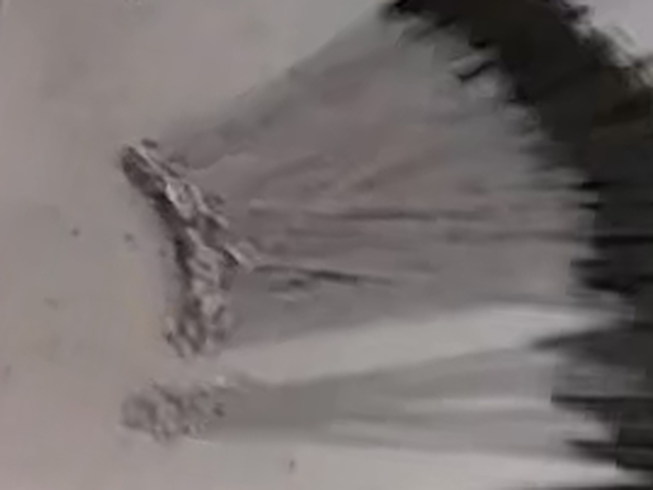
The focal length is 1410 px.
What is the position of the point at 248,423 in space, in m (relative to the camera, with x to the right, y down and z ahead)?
(-0.026, 0.061, 0.481)

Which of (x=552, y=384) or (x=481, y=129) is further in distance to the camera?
(x=481, y=129)

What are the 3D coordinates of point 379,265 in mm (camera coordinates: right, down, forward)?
(19, 8, 514)

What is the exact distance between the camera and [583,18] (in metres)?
0.590

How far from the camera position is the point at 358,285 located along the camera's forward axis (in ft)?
1.680

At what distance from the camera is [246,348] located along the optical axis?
19.70 inches

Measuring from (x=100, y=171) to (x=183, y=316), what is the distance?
9.9cm

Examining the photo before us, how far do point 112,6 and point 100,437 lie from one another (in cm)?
26.0

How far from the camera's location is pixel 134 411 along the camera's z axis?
486 mm

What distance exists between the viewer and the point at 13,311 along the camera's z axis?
53.3cm

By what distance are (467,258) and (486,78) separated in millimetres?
94

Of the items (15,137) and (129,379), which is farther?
(15,137)

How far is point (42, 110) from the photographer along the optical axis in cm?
59.3

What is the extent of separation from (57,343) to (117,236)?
5.7 cm

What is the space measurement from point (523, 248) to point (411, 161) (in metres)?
0.059

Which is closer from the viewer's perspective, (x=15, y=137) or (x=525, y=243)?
(x=525, y=243)

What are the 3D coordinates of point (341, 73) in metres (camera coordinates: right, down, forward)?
(0.006, -0.071, 0.591)

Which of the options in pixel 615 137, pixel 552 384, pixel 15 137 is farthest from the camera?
pixel 15 137

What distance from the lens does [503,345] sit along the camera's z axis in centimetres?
49.8

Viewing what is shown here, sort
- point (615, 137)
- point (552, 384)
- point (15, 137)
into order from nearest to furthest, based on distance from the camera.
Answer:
point (552, 384), point (615, 137), point (15, 137)

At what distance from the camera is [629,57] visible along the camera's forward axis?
22.40 inches

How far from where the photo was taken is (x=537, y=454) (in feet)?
1.533

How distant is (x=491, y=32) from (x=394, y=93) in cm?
5.1
